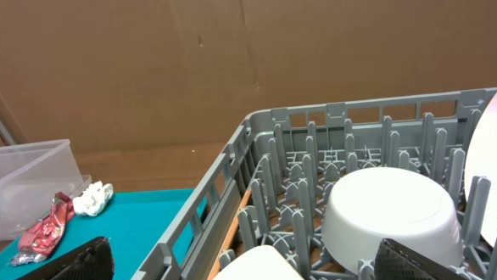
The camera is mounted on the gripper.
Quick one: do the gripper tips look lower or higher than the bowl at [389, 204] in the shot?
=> lower
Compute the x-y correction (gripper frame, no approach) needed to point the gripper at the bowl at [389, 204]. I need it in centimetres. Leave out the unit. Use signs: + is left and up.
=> [-12.1, -6.3]
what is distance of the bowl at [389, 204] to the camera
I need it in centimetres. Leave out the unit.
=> 22.7
